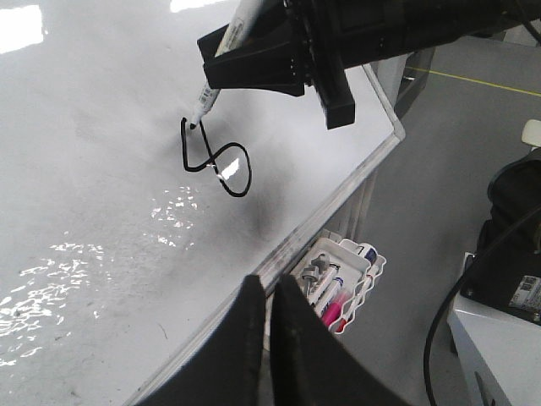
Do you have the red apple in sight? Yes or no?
no
